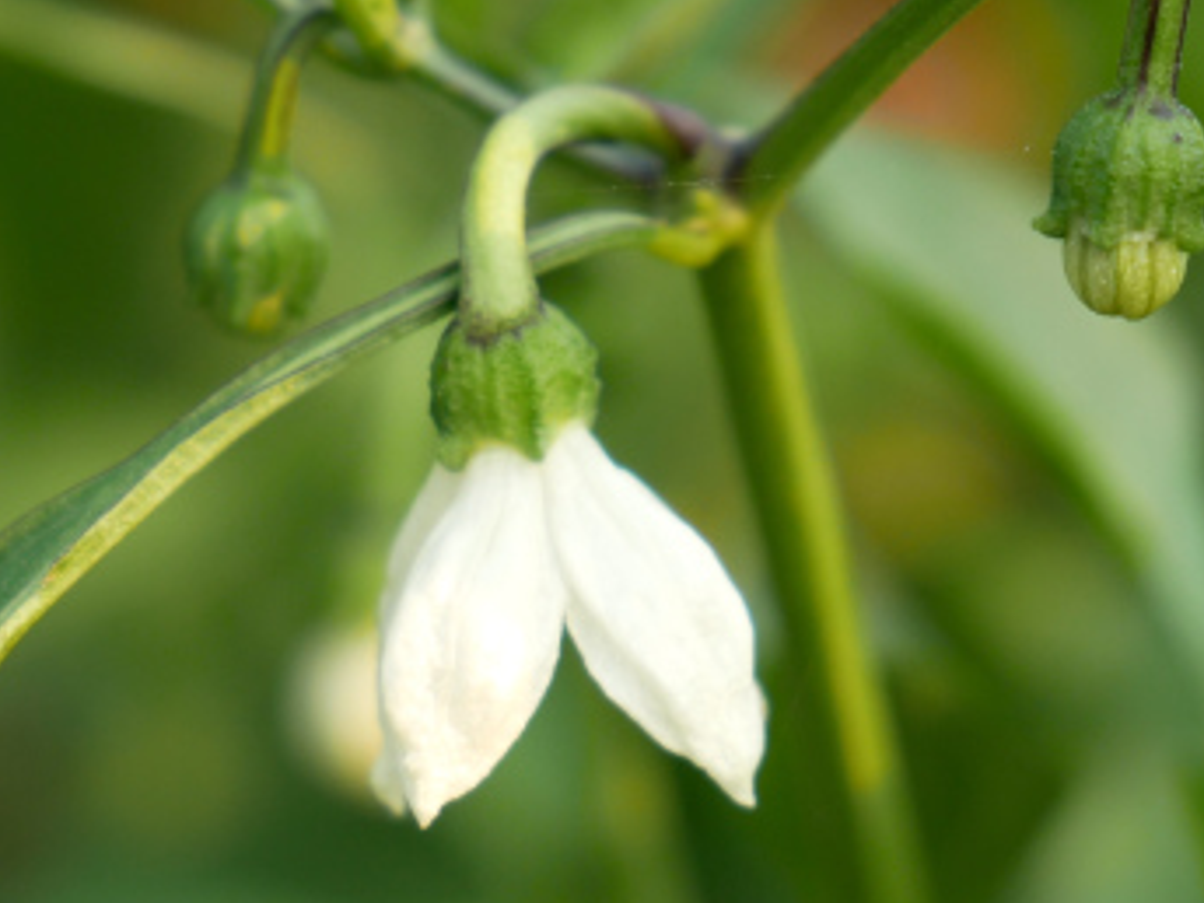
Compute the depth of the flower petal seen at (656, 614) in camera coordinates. It's about 11.8 cm away.
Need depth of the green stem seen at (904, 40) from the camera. Approximately 11.9 cm.
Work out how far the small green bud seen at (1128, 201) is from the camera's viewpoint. The camera is 11.5 cm from the small green bud seen at (1128, 201).
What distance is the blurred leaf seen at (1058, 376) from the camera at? 17.6 cm, roughly.
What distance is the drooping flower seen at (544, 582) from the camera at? Estimated at 11.9 cm.
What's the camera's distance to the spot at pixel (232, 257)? The camera is 13.6 cm from the spot at pixel (232, 257).
